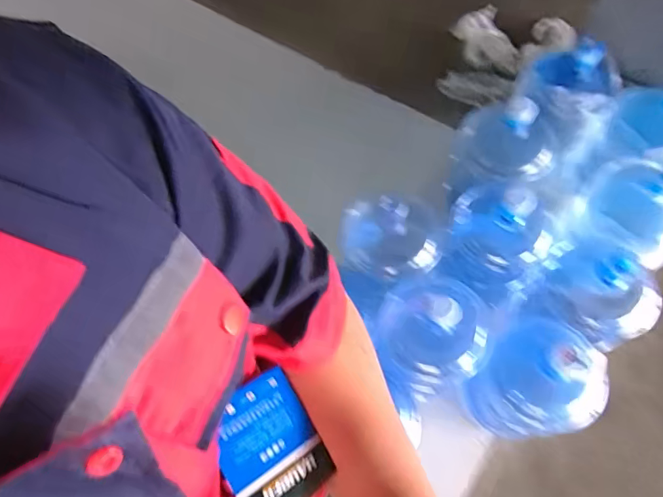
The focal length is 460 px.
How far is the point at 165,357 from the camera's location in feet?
0.69

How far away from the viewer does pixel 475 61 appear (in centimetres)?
184.8

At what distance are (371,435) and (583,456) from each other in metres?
1.20

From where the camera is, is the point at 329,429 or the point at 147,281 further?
the point at 329,429

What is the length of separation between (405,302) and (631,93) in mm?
837

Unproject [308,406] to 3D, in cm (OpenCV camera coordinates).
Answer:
(-1.6, 11.3, 32.8)

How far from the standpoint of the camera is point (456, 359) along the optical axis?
1.04m

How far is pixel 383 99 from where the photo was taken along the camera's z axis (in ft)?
6.18

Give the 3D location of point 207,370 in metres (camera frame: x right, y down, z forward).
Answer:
(-0.061, 0.060, 0.227)

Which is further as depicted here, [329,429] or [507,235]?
[507,235]

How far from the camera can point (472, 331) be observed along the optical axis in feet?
3.53

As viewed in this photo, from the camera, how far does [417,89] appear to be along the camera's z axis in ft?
6.02

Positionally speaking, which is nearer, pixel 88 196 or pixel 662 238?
pixel 88 196

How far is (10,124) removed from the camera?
0.16 meters

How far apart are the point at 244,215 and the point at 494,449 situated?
1.30 meters

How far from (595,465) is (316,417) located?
1220 mm

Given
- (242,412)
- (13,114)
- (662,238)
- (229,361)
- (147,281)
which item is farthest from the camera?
(662,238)

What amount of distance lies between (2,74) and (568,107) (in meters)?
1.39

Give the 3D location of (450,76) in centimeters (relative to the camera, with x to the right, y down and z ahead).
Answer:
(45.4, -65.3, 177.9)

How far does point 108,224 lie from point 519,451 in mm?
1385

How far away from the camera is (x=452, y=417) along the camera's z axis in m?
1.38

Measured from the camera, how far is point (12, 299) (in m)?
0.16

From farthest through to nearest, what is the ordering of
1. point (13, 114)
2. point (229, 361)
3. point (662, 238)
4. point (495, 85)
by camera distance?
point (495, 85)
point (662, 238)
point (229, 361)
point (13, 114)
